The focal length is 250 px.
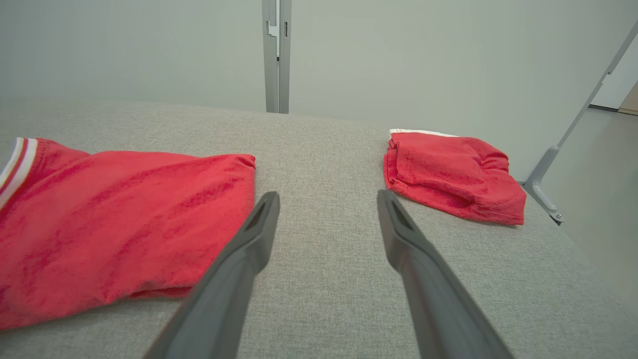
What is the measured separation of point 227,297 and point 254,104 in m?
0.797

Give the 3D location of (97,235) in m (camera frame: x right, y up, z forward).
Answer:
(-0.162, -0.042, 0.177)

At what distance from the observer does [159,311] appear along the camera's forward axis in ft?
0.572

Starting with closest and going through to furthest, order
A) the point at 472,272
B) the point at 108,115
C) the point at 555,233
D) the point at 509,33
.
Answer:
the point at 472,272
the point at 555,233
the point at 108,115
the point at 509,33

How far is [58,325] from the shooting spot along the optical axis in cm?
16.1

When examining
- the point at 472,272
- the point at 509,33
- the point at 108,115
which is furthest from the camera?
the point at 509,33

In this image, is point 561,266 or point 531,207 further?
point 531,207

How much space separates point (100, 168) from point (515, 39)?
3.192ft

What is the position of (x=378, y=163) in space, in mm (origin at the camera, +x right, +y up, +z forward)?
(87, 22, 349)

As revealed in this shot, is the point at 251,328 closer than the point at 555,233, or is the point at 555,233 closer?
the point at 251,328

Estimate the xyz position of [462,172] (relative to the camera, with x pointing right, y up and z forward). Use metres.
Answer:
(0.173, 0.008, 0.290)

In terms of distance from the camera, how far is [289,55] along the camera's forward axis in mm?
723

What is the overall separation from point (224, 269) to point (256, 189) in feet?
0.684

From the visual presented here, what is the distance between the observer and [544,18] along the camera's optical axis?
64.1cm

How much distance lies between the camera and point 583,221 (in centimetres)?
95.4

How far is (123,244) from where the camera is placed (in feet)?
0.568

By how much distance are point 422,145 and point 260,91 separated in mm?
600

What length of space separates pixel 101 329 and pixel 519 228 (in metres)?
0.403

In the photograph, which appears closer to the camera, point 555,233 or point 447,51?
point 555,233

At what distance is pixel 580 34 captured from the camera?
0.649 meters

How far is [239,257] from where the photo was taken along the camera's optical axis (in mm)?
75

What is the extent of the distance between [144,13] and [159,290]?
80.0 cm

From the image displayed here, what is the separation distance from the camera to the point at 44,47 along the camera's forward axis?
2.265 ft
